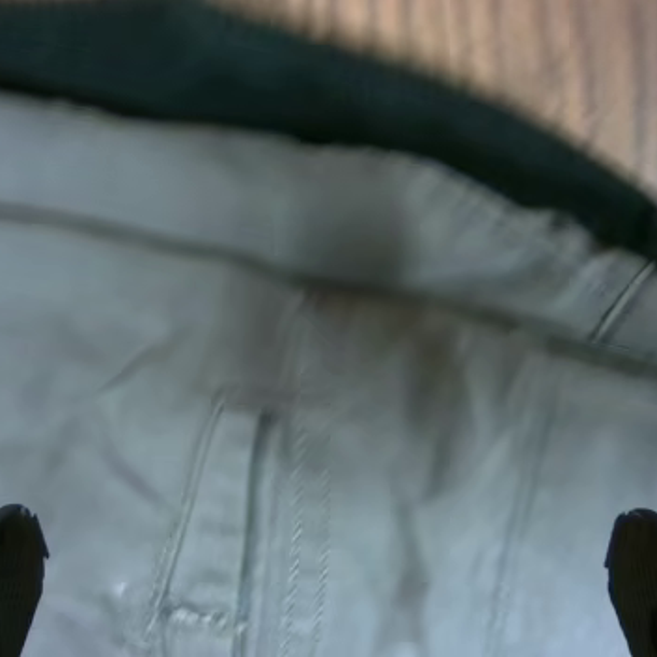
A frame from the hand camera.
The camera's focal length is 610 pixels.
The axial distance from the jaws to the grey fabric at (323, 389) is 6 cm.
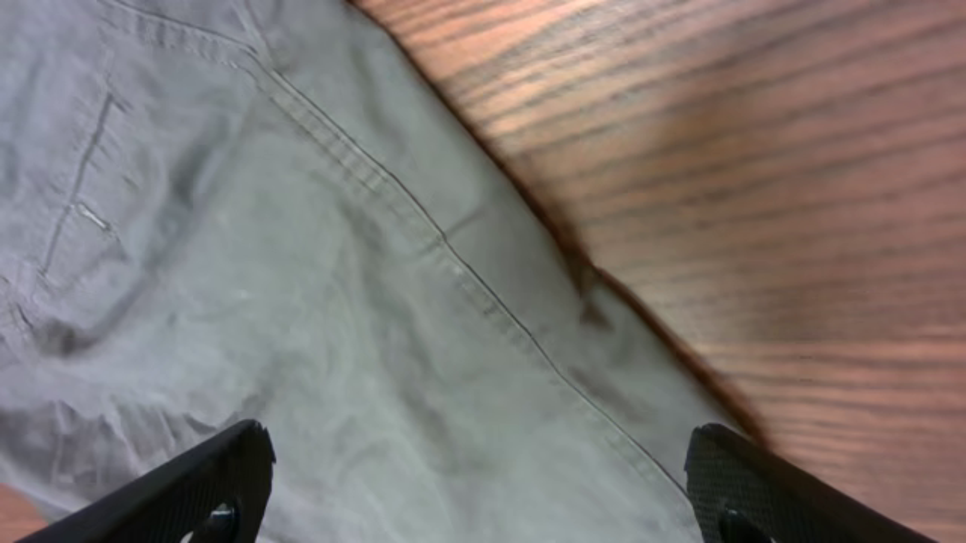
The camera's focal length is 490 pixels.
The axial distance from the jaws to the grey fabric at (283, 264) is 14 cm.
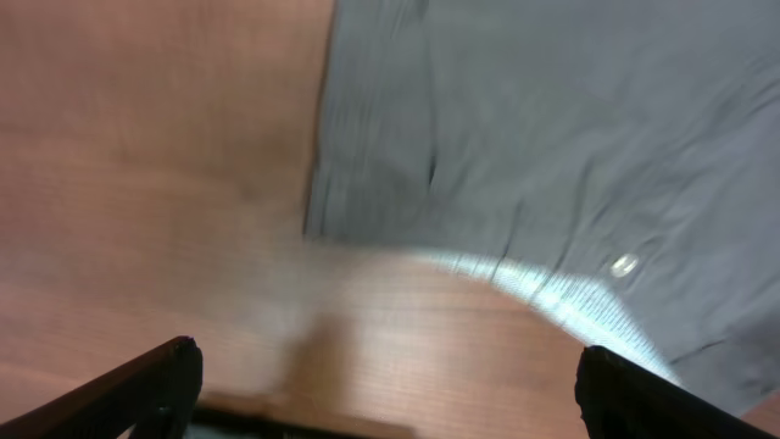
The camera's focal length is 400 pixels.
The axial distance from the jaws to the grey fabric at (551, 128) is 22 cm.
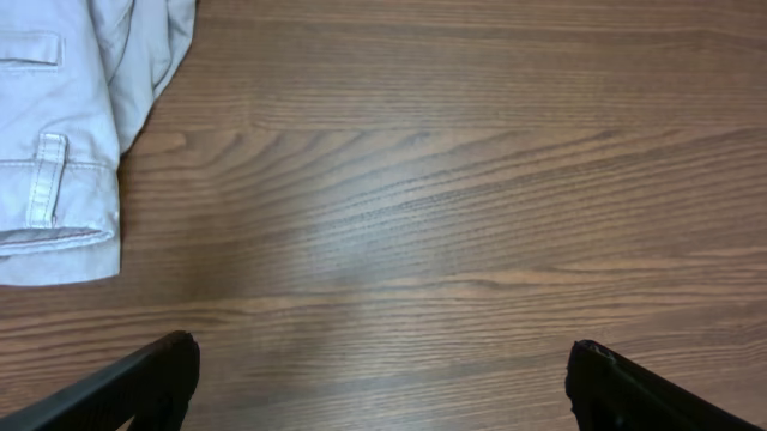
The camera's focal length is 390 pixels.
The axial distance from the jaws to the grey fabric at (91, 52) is 18 cm.
